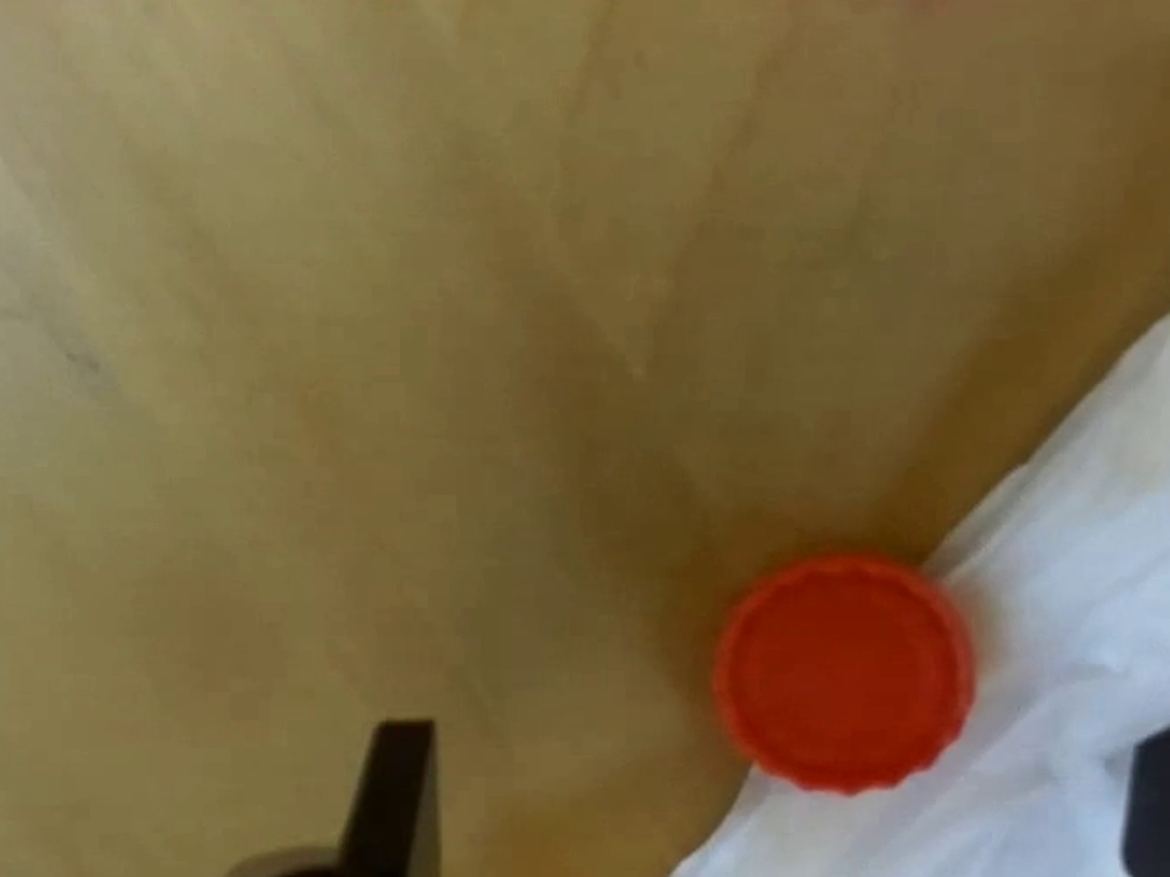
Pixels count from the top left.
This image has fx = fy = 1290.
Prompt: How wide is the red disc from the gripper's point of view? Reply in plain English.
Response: roughly 3.2 cm

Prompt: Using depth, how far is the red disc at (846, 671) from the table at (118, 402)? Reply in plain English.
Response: Estimated: 9.4 cm.

